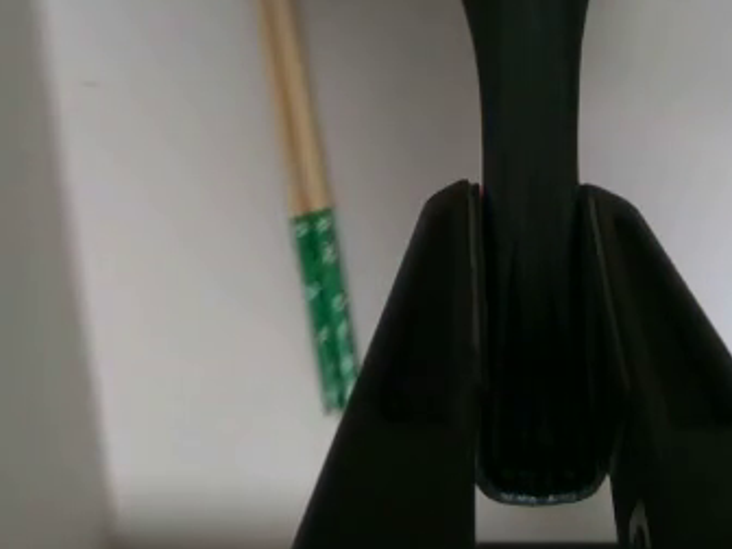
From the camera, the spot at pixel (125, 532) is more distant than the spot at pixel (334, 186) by 48 mm.
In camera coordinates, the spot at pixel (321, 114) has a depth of 250 mm.
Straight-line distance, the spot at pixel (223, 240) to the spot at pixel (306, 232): 32 mm.
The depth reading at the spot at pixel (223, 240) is 267 mm.
